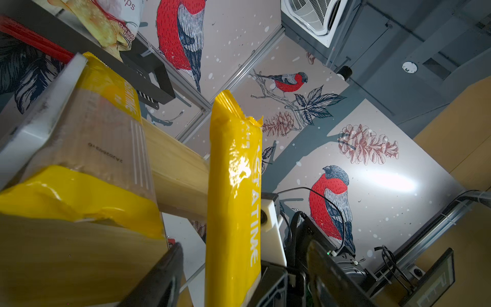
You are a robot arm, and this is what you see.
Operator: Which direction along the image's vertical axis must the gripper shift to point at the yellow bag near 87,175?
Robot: Up.
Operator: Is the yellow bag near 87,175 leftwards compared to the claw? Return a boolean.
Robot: True
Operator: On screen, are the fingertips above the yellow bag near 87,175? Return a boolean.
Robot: False.
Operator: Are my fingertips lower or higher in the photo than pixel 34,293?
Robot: Higher.
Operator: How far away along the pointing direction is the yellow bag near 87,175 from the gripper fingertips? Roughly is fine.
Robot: 3 centimetres.
